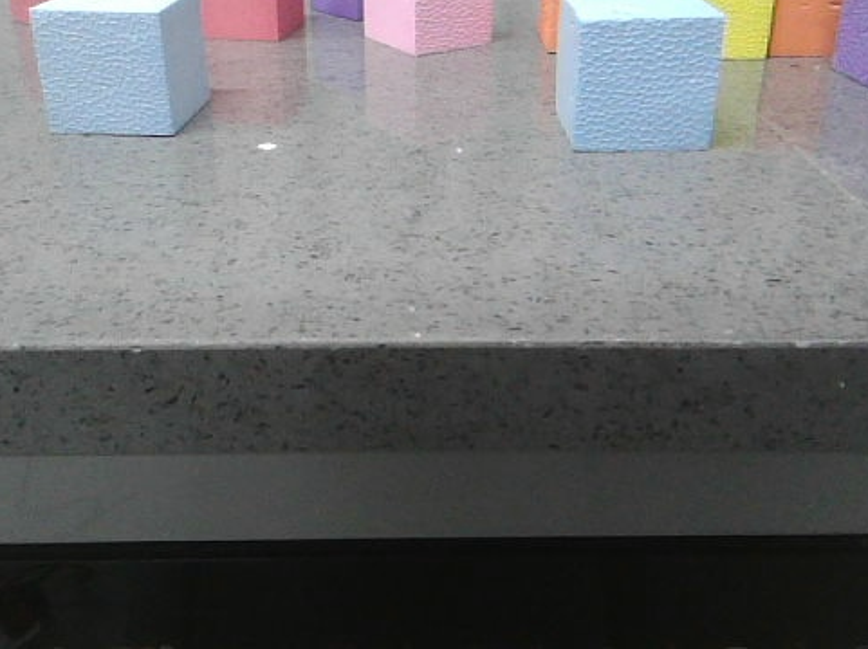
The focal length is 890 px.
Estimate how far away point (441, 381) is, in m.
0.26
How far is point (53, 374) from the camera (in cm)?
25.9
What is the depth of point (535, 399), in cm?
26.2
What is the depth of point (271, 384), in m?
0.26
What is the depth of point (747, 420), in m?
0.26
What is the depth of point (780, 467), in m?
0.30
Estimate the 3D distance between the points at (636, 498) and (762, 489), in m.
0.04
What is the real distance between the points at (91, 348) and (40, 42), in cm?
20.2
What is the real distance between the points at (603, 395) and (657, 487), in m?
0.06
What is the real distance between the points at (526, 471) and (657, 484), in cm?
4.5
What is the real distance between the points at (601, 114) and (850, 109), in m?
0.19
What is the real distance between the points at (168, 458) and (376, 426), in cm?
7.7
